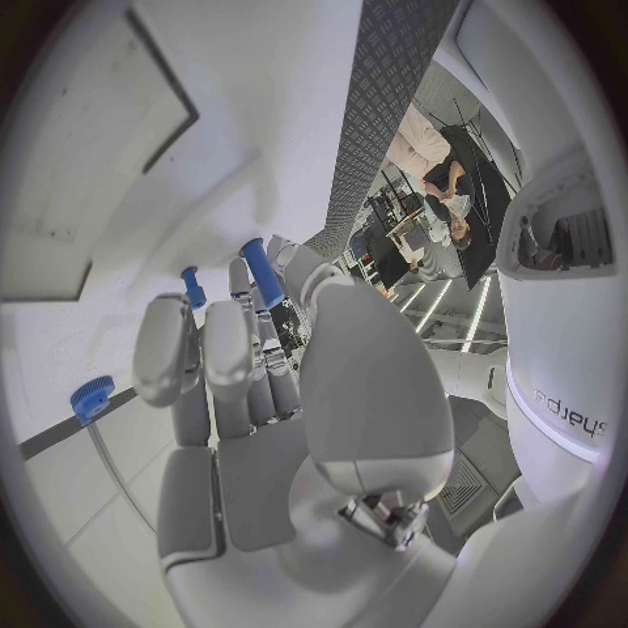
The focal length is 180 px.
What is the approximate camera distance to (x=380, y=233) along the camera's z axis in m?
2.497

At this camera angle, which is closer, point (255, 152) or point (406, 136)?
point (255, 152)

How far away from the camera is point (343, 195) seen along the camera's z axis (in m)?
0.176

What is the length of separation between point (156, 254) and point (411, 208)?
9.606 ft

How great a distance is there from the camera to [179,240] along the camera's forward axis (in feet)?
0.242

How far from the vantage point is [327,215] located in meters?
0.201

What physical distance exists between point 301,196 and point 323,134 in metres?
0.052

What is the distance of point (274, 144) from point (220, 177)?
29mm

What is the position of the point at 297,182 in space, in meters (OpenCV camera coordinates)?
(-0.007, -0.072, 0.108)

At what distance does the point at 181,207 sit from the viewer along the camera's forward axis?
60 mm

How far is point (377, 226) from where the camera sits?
2.483m

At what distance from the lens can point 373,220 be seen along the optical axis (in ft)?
8.103

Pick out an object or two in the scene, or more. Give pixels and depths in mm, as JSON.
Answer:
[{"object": "blue peg", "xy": [261, 271], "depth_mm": 125}]

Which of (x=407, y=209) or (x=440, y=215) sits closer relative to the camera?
(x=440, y=215)

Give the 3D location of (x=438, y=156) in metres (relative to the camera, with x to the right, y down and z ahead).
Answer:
(0.856, -0.824, 0.789)

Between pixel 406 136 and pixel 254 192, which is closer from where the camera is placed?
pixel 254 192

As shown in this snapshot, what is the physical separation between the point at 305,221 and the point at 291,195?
0.191 ft

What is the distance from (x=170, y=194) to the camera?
0.051 m
